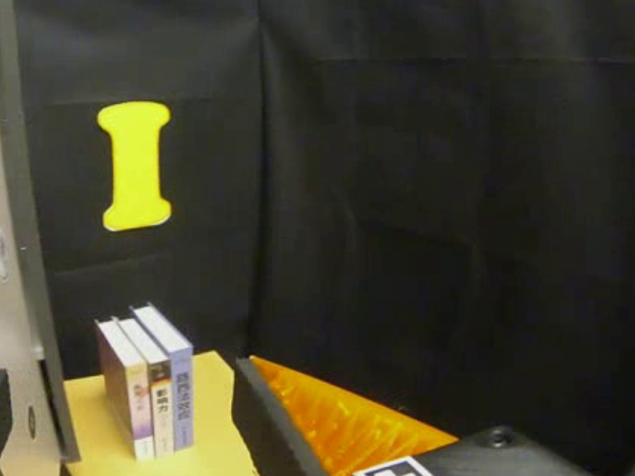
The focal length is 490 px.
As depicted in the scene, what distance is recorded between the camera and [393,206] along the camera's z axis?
106.2 centimetres

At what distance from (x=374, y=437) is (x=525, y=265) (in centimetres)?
81.8

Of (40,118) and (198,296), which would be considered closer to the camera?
(40,118)

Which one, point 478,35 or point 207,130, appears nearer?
point 478,35

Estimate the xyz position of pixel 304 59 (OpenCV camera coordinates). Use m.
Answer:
(-0.009, -0.480, 1.128)

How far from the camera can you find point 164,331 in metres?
0.770

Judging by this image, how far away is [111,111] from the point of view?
995 mm

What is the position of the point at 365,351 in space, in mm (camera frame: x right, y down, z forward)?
(135, 316, 1208)

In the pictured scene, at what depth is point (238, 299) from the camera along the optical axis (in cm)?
144.0

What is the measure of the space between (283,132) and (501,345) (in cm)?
78.7

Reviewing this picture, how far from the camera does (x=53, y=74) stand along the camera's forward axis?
874mm

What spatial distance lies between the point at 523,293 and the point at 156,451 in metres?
0.675

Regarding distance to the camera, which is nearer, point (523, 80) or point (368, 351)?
point (523, 80)

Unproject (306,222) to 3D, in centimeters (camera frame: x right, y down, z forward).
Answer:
(-2.8, -4.3, 127.1)

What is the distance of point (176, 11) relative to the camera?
1014 mm

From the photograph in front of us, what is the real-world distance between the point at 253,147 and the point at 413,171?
48.4cm

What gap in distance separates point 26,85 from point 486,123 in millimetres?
916

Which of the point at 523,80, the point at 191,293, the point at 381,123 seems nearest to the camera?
the point at 523,80

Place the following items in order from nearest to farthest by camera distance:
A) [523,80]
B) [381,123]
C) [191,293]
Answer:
[523,80] < [381,123] < [191,293]

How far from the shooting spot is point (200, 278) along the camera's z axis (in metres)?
1.329

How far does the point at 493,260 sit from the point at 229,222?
2.368 ft

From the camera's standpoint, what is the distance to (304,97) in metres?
1.163

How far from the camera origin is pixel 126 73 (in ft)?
3.236
